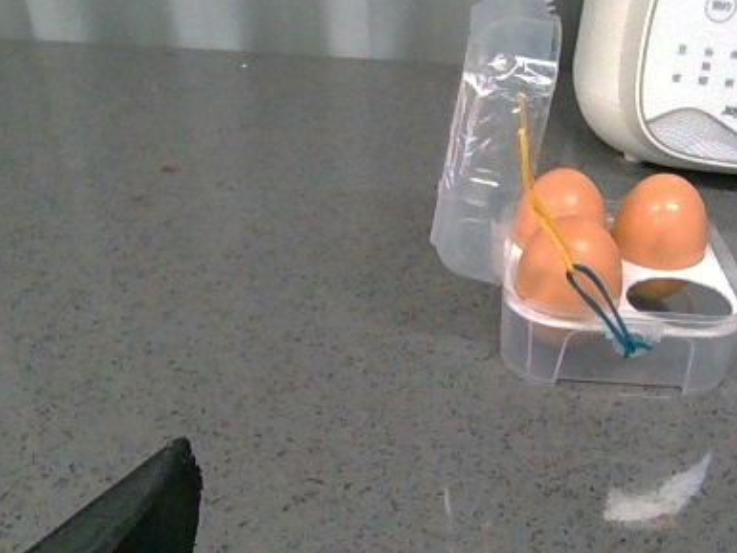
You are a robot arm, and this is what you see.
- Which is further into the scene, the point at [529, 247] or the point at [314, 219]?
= point at [314, 219]
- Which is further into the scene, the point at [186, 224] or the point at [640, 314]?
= point at [186, 224]
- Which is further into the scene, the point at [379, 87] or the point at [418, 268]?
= point at [379, 87]
